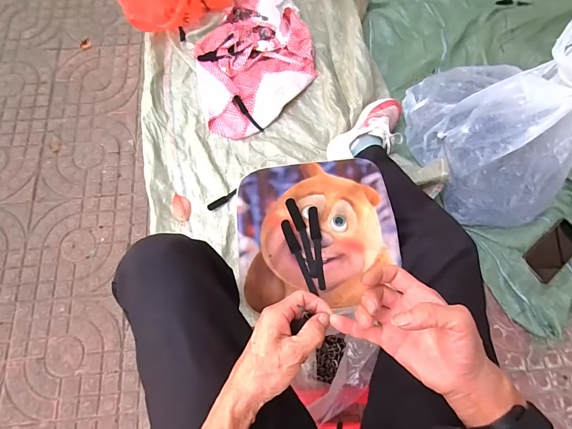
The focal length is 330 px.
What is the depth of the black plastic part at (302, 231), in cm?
53.0
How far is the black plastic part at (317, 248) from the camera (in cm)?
53.0
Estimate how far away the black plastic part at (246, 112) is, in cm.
88.2
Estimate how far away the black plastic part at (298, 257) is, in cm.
52.4
